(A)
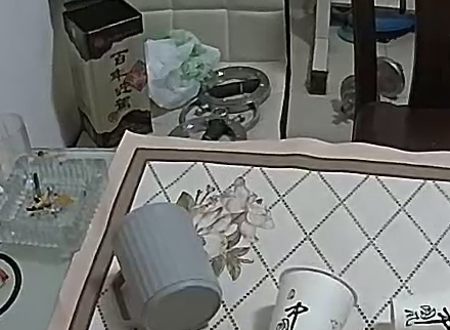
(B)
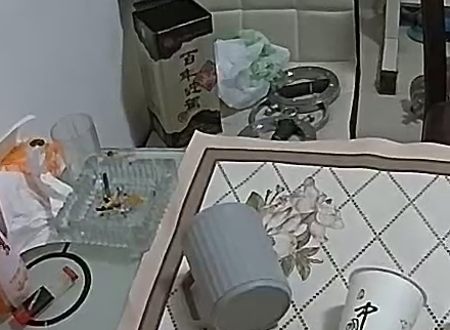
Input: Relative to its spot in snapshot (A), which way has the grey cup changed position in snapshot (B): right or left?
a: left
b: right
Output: b
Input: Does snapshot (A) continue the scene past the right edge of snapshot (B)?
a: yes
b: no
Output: a
